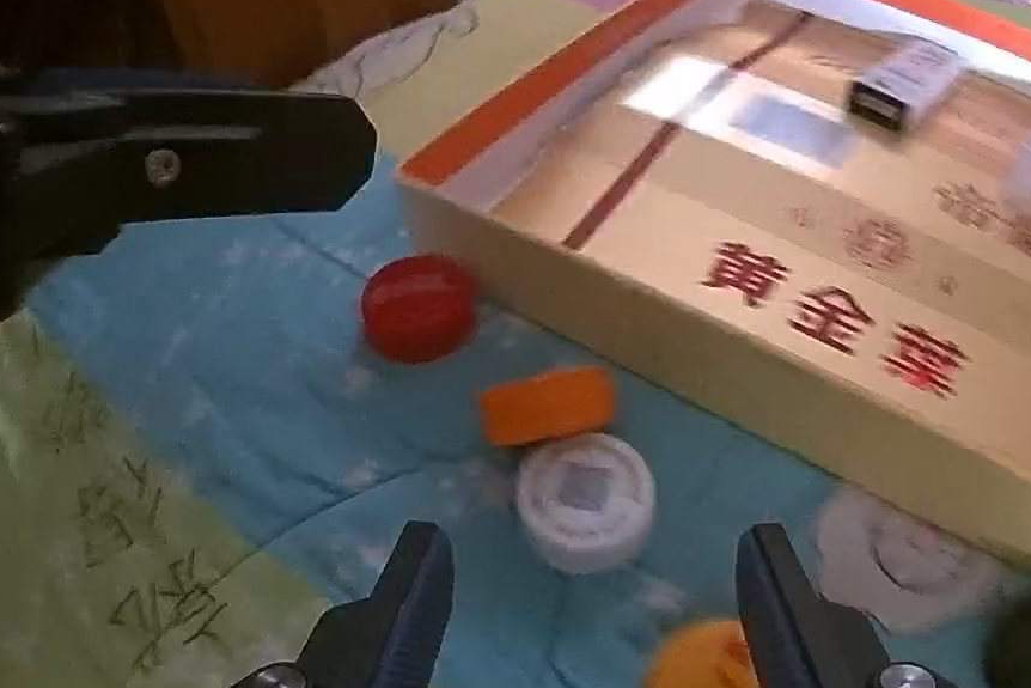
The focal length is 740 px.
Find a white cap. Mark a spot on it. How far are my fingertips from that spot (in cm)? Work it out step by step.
Where the fingertips would meet: pixel (607, 553), depth ≈ 12.9 cm
White cap: pixel (584, 493), depth ≈ 15.1 cm
Forward = object depth − fingertip depth = 15.1 − 12.9 = 2.2 cm
Right of the fingertips ≈ -0.5 cm
Down from the fingertips ≈ -0.7 cm
Distance = √(forward² + right² + down²) = √(2.2² + (-0.5)² + (-0.7)²) = 2.4 cm
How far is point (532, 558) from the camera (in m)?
0.155
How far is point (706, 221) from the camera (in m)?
0.214
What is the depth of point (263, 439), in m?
0.171
